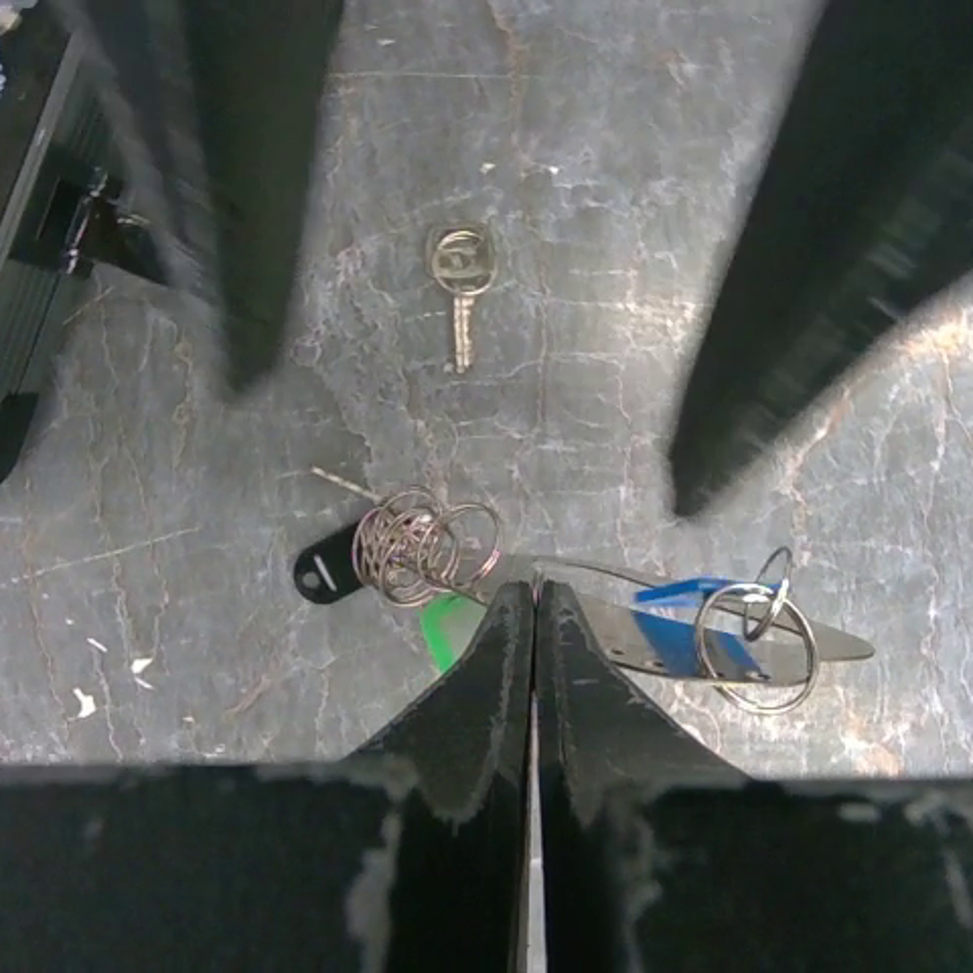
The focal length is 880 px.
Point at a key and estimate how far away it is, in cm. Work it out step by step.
Location: (459, 262)
Opposite edges: (461, 226), (461, 371)
Size in pixels = 371 - 226 = 145 px
Physical size ≈ 5.2 cm
Distance from the camera = focal length · physical size / size in pixels = 880 · 5.2 / 145 = 31.6 cm
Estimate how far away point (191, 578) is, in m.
0.319
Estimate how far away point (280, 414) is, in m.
0.318
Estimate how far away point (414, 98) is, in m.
0.314
